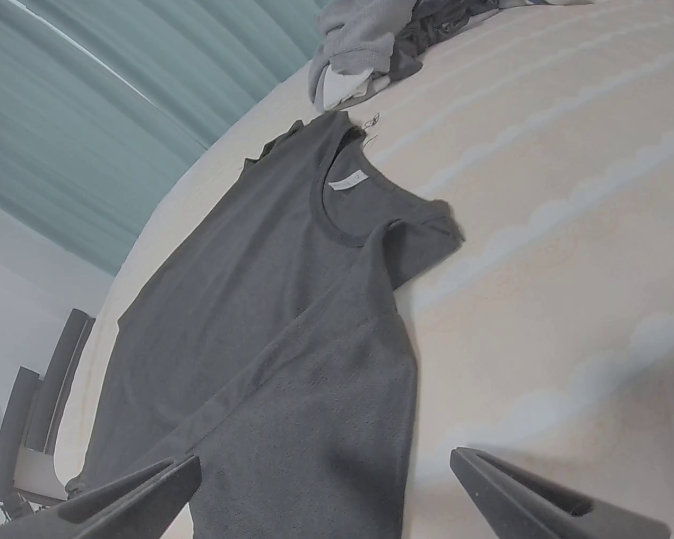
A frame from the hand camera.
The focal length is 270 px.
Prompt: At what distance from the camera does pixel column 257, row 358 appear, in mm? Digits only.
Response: 182

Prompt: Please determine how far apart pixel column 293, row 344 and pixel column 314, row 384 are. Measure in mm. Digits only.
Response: 36

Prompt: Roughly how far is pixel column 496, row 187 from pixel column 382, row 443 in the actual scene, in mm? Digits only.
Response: 156

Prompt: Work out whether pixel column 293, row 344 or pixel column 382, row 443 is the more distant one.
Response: pixel column 293, row 344

